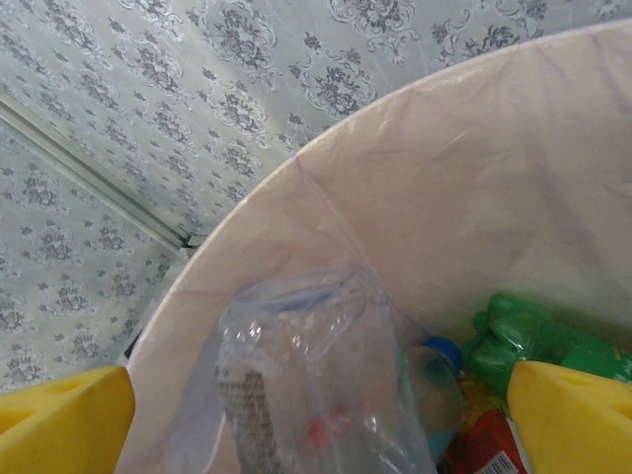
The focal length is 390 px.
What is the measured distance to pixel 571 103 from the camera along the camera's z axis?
0.479ft

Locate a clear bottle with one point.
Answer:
(435,392)

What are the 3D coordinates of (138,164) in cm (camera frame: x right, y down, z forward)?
(-26.0, -10.7, 56.0)

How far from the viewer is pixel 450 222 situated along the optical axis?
208mm

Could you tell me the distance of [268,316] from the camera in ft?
0.566

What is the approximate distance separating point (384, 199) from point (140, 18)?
27.3 cm

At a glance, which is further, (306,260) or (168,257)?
(168,257)

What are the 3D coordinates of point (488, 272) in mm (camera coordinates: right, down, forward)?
(107, 22, 241)

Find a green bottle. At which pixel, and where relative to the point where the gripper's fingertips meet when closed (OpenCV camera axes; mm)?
(538, 347), offset (134, 32, 140)

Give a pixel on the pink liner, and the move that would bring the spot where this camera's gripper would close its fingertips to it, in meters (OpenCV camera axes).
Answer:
(474,197), offset (0.079, -0.055, 0.102)

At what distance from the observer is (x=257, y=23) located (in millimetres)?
280

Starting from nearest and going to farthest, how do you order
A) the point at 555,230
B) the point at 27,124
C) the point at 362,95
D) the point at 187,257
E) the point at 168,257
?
the point at 555,230, the point at 362,95, the point at 27,124, the point at 187,257, the point at 168,257

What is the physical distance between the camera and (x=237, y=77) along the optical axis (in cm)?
33.6

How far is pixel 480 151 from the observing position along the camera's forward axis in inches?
6.84

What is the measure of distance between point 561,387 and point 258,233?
124 millimetres

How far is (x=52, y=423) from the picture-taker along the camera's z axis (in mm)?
68

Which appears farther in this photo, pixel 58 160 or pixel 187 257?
pixel 187 257

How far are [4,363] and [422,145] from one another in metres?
0.660

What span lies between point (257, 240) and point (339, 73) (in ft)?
0.596

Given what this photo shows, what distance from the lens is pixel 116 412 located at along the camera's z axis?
8.7cm

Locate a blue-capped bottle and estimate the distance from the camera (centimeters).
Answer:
(440, 369), 23.9 centimeters
